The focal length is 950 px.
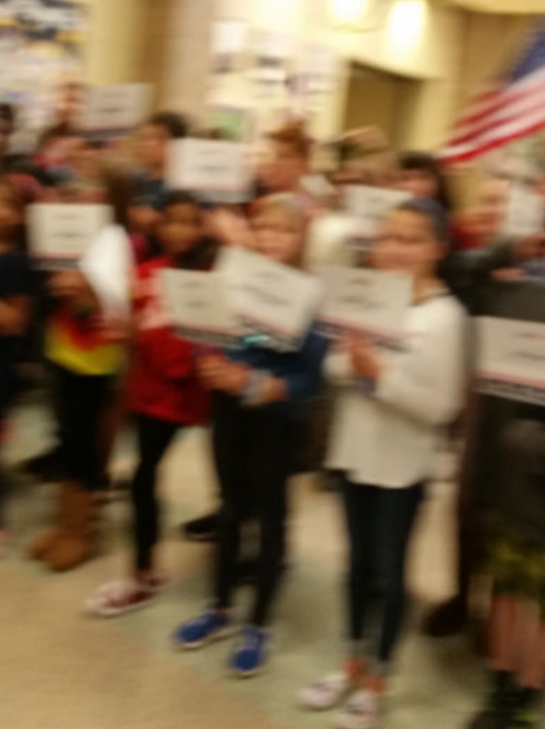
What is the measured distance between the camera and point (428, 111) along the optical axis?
9.15 m

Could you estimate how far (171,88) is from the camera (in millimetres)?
6229

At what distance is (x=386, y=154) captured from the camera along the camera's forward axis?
4538mm

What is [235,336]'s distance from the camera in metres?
2.45

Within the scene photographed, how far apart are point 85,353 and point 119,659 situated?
92cm

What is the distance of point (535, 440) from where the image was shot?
2.18 meters

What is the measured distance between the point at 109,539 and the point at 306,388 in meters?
1.28

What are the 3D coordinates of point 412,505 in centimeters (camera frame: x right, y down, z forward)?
(35, 35, 239)

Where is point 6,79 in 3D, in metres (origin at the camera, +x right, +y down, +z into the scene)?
(-1.52, -1.63, 5.40)

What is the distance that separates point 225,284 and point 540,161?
291 centimetres

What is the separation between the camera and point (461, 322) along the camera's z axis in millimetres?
2301

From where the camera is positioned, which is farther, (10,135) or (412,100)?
(412,100)

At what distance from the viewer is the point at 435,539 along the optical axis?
3.82m

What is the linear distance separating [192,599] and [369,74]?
6374 mm

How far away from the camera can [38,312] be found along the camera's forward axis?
366 centimetres

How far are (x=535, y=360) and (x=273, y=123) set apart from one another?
4922 millimetres

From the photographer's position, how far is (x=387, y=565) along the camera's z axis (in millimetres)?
2421

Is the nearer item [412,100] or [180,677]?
[180,677]

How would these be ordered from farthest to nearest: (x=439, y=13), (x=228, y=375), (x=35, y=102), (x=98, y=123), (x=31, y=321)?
(x=439, y=13)
(x=35, y=102)
(x=98, y=123)
(x=31, y=321)
(x=228, y=375)

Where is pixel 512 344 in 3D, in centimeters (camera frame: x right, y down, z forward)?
(54, -4, 214)

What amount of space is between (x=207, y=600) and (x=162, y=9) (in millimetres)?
4438

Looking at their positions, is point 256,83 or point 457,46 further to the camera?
point 457,46

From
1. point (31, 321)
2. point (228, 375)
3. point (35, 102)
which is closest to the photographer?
point (228, 375)
